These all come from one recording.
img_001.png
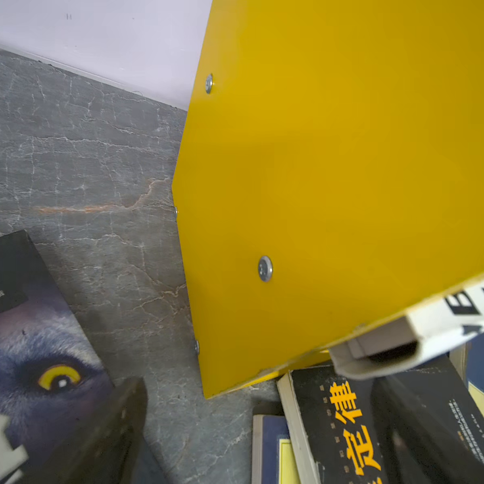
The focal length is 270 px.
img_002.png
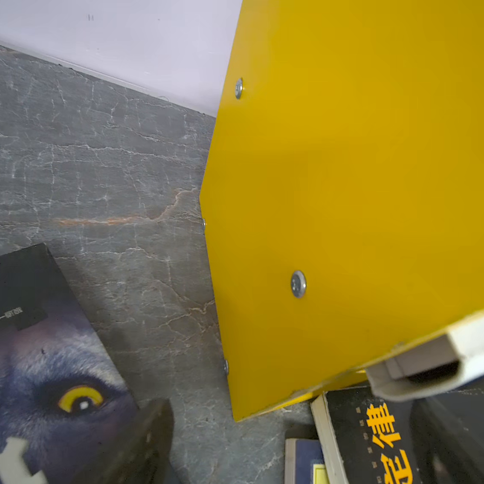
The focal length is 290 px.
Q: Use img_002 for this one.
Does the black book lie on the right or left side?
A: right
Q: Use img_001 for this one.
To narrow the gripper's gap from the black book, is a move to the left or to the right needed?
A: right
